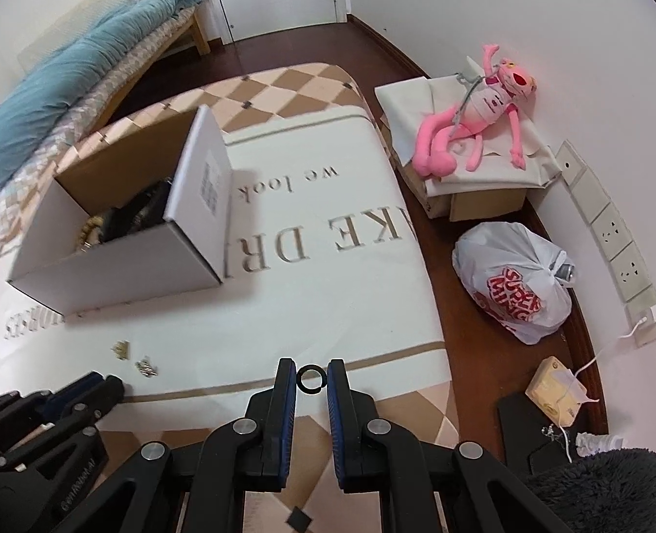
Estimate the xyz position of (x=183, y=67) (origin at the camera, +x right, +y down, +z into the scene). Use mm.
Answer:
(-973, -1432, 1590)

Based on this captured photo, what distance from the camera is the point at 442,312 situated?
2.085 ft

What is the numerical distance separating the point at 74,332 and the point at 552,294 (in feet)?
2.25

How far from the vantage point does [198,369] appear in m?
0.17

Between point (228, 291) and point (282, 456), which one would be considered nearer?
point (282, 456)

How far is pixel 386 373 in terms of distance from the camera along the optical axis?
0.16 meters

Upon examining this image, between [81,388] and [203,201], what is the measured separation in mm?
147

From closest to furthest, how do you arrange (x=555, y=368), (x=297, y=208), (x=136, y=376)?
(x=136, y=376), (x=297, y=208), (x=555, y=368)

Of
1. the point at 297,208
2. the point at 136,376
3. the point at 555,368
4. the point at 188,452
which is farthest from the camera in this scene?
the point at 555,368

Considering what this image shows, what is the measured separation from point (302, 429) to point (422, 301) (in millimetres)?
104

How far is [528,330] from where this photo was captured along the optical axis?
1.742 ft

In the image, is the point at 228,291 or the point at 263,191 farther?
the point at 263,191

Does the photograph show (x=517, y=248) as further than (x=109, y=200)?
Yes

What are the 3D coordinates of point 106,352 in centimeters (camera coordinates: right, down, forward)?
(-16.7, 6.2, 17.5)

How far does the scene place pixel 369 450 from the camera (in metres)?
0.07

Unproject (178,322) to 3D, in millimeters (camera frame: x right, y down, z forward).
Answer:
(-101, 37, 183)

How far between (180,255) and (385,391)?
140mm

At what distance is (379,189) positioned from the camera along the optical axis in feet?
0.74

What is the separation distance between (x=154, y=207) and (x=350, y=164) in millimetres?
163

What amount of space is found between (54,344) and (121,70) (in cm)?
98.3

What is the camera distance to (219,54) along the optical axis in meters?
1.61

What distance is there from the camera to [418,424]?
0.469ft

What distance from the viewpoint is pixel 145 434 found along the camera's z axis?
0.476ft
